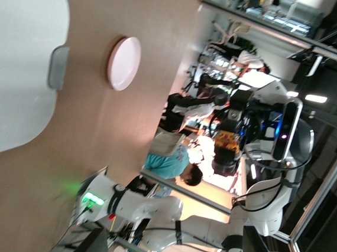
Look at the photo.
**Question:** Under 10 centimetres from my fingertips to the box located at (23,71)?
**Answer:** nope

